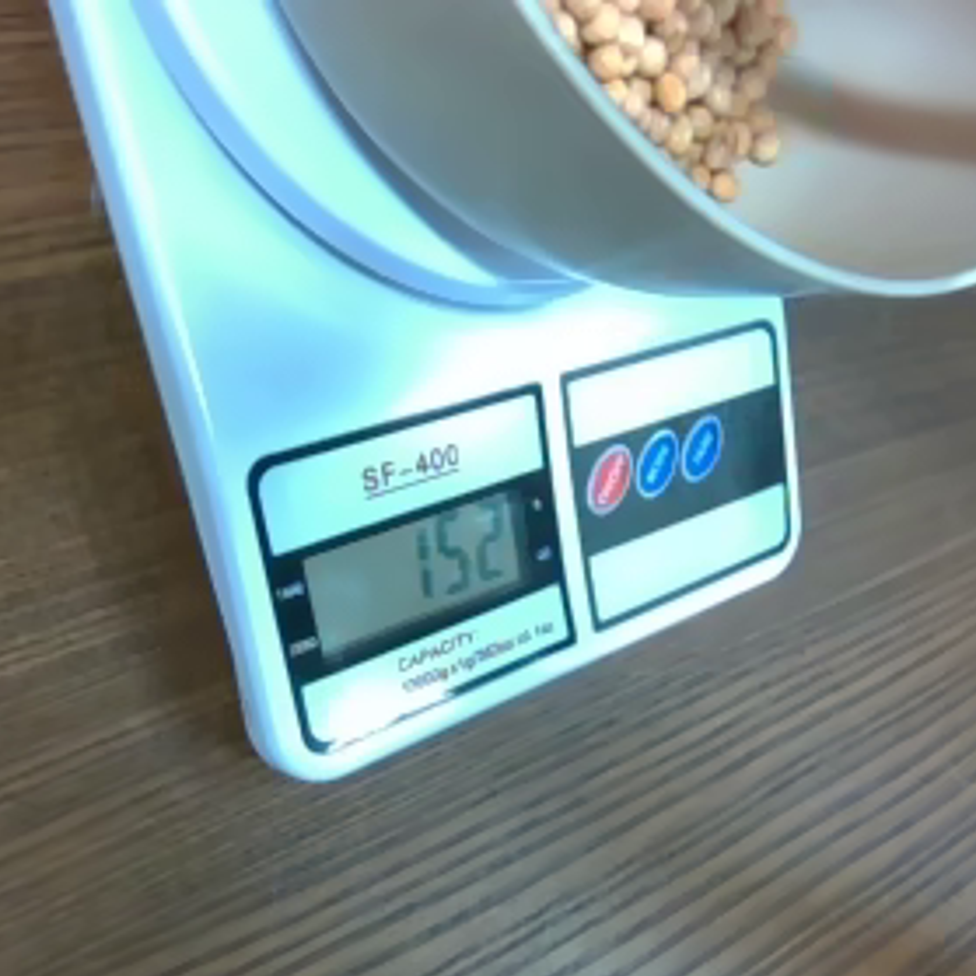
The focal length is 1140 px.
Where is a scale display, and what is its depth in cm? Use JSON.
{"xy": [421, 571], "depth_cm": 21.4}
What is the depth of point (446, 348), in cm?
21.0
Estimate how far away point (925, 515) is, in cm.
32.9
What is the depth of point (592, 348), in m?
0.229
